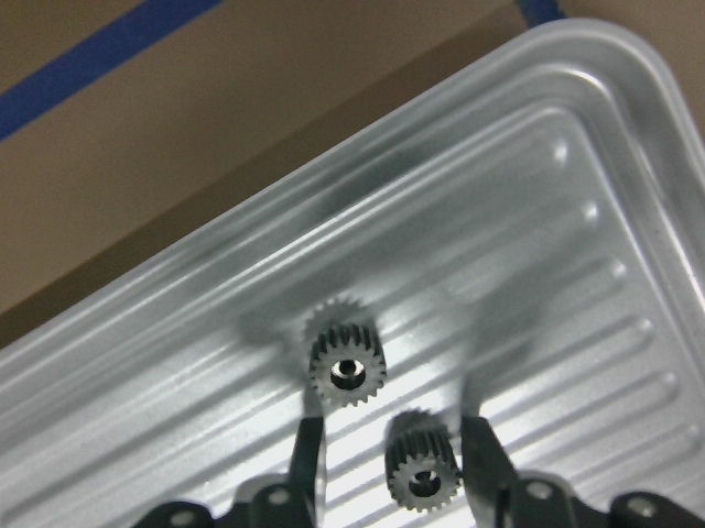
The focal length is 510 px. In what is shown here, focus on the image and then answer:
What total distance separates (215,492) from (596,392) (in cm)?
11.8

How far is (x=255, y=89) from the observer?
5.23 inches

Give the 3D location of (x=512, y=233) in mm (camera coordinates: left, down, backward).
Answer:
(-42, -7, -139)

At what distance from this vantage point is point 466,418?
0.493 ft

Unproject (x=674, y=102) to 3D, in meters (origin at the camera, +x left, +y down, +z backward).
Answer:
(-0.074, -0.037, -0.119)

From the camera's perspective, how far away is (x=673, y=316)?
14.4 centimetres

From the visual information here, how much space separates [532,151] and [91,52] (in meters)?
0.117

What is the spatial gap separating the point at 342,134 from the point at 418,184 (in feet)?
0.079

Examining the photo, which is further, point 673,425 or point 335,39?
point 673,425

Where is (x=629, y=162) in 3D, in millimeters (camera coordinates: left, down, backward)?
(-71, -26, -134)

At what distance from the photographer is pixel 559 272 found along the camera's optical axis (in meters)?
0.141

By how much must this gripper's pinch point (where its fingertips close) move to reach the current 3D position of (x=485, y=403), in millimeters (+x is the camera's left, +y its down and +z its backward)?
(-26, -18, 10)

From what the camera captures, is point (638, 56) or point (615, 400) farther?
point (615, 400)

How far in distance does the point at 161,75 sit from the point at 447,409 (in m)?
0.122

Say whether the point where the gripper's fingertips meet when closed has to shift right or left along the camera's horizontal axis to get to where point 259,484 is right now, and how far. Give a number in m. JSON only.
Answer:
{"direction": "left", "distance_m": 0.041}

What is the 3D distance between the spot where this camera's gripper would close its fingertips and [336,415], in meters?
0.025

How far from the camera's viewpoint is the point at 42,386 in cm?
14.7

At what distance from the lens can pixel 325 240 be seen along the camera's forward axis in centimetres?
13.9

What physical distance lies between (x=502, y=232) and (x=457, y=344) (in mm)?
34

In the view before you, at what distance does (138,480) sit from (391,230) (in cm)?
10.8

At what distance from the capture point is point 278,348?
5.72 inches

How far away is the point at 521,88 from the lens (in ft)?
0.426

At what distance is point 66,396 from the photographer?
0.485 ft
